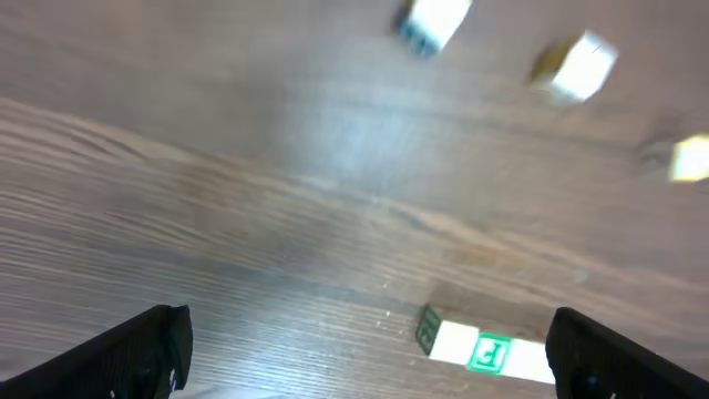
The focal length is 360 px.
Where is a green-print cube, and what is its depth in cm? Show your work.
Position in the image: (493, 345)
Edge pixels: (483, 371), (496, 336)
Apparent size = √((496 − 483)² + (371 − 336)²) = 37 px
Actual size ≈ 2.8 cm
Depth = focal length × actual size ÷ apparent size = 360 × 2.8 ÷ 37 = 27.2 cm
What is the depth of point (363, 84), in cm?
25.1
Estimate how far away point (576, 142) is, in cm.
29.3
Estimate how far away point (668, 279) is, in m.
0.327
